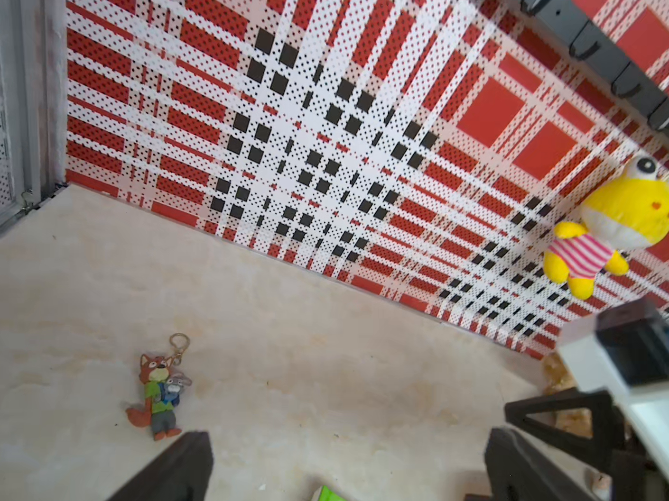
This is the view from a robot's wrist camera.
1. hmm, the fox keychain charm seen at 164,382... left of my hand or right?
Pretty sure it's left.
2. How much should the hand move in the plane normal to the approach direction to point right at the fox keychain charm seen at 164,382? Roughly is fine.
Shift 0.18 meters left and 0.15 meters down.
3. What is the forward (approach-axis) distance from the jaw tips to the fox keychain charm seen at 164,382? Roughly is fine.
Approximately 0.17 meters.
